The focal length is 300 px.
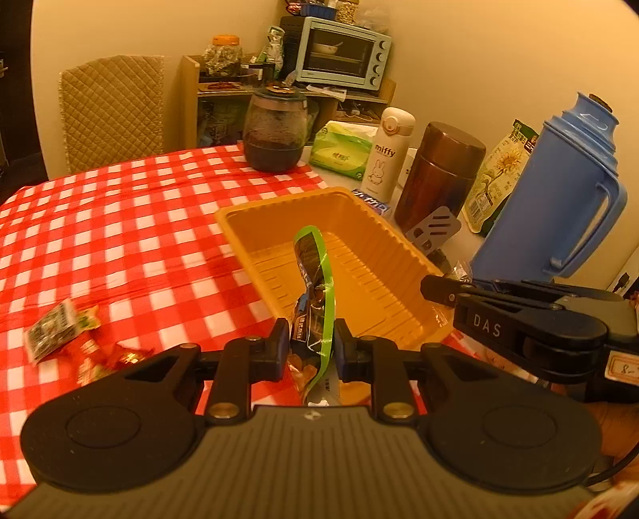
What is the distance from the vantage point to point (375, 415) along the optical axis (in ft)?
0.197

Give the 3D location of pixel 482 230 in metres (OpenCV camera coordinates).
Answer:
(0.363, -0.047, 0.559)

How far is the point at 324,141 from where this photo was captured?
2.041 ft

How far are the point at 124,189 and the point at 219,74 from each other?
793 mm

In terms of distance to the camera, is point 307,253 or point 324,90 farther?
point 324,90

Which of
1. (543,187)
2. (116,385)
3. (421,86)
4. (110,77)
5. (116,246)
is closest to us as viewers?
(116,385)

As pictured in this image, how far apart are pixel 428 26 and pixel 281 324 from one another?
1.355 meters

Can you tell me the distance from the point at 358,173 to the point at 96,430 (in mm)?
637

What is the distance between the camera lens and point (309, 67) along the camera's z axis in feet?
3.501

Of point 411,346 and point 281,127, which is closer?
point 411,346

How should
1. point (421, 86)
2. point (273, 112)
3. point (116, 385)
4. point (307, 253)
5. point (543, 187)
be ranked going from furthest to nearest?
point (421, 86), point (273, 112), point (543, 187), point (307, 253), point (116, 385)

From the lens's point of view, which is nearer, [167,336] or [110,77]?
[167,336]

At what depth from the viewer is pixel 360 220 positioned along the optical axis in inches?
17.01

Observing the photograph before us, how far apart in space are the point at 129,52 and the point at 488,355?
1.504 m

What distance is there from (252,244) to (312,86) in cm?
100.0

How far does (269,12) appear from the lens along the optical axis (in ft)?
3.427

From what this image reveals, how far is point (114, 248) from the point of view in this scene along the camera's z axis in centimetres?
36.2

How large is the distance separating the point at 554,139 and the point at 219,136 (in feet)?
4.317

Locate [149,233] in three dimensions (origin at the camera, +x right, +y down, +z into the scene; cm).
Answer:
(-24.0, -2.8, 39.8)

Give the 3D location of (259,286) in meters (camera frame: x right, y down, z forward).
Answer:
(-0.050, 0.033, 0.282)

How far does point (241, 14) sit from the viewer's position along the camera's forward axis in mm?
997

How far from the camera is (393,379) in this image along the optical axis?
7.4cm

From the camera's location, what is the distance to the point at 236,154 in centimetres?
62.7
